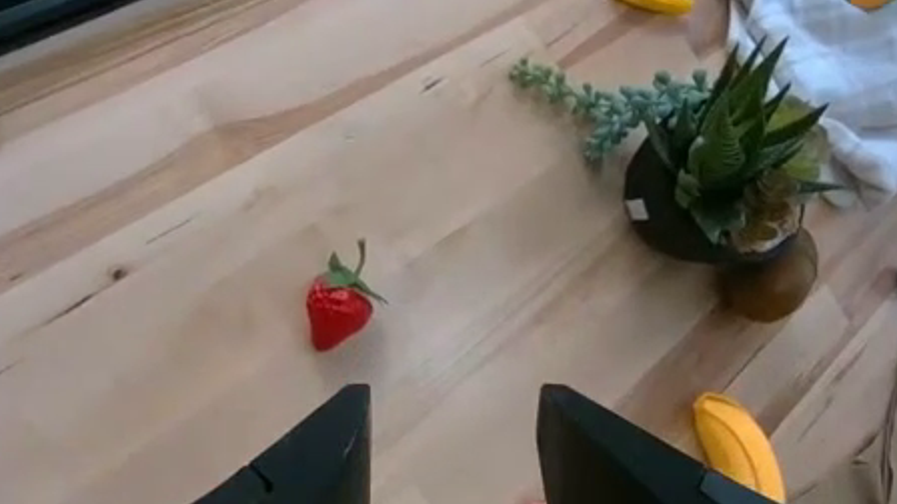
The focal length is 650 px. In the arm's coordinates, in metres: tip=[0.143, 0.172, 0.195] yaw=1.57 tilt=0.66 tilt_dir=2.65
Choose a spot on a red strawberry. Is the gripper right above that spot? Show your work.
Red strawberry: pixel (339, 311)
Where the gripper would land: (276, 439)
Gap right in the image: about 0.024 m
Gap up in the image: about 0.059 m
Image right, in the arm's axes = (cos(yaw), sin(yaw)) = (cos(1.57), sin(1.57)) = (0.001, 1.000)
Image up, in the arm's axes = (-sin(yaw), cos(yaw)) = (-1.000, 0.001)
Move = gap right * image right + gap up * image up = 0.024 * (0.001, 1.000) + 0.059 * (-1.000, 0.001) = (-0.059, 0.024) m
Target = tip + move = (0.143, 0.172) + (-0.059, 0.024) = (0.084, 0.196) m
Distance to move = sqrt((-0.059)^2 + 0.024^2) = 0.064 m
Lined up (within 0.02 m)? 0.064 >= 0.02, so no
